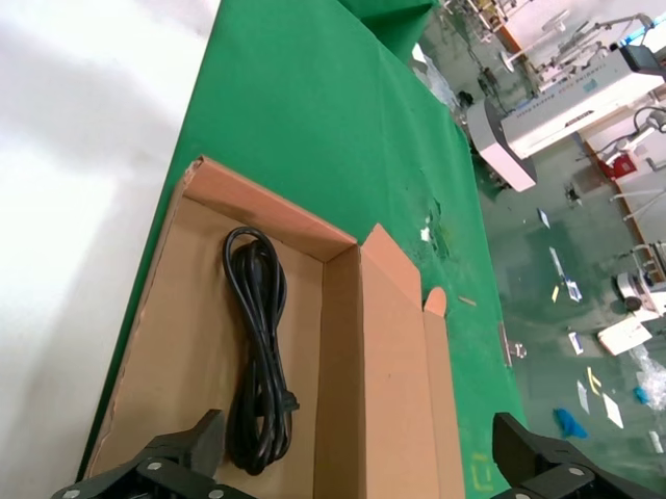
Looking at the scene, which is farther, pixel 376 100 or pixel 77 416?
pixel 376 100

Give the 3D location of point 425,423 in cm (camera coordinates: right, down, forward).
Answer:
(9.8, 18.7, 44.4)

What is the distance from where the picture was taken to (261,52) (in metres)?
0.518

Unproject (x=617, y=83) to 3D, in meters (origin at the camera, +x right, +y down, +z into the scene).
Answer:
(1.777, -1.063, 2.535)

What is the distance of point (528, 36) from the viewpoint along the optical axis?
563.7 cm

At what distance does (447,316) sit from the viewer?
585 millimetres

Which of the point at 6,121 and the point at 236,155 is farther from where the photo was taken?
the point at 236,155

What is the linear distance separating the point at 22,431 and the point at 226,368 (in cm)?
13.2

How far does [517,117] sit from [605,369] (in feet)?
7.164

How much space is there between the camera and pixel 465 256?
699 millimetres

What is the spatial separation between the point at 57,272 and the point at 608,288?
519.3cm

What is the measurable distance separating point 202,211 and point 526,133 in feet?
10.091

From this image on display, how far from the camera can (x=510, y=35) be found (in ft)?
18.541

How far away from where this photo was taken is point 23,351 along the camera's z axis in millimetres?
233

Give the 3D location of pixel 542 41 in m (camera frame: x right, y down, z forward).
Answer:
(2.821, -2.877, 5.484)

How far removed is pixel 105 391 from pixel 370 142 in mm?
494

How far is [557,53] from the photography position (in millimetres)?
5459

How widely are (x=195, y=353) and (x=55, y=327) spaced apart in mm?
94

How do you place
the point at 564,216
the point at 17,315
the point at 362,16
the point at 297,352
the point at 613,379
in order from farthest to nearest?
the point at 564,216 → the point at 613,379 → the point at 362,16 → the point at 297,352 → the point at 17,315

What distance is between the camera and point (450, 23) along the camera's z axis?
15.071 feet

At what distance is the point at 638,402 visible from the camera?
352.0 cm

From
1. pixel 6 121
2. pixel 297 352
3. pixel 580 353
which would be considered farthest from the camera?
pixel 580 353
